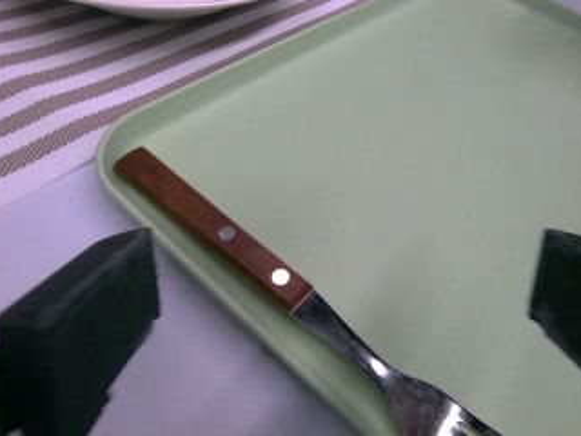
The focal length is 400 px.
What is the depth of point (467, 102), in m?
0.249
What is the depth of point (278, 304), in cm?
14.7
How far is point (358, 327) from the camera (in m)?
0.150
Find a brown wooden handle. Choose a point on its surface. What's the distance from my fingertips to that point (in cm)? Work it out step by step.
Where the fingertips would meet: pixel (342, 244), depth ≈ 11.4 cm
Brown wooden handle: pixel (173, 195), depth ≈ 16.2 cm
Forward = object depth - fingertip depth = 16.2 - 11.4 = 4.8 cm
Right of the fingertips ≈ -6.5 cm
Down from the fingertips ≈ -1.7 cm
Total distance = √(forward² + right² + down²) = √(4.8² + (-6.5)² + (-1.7)²) = 8.3 cm
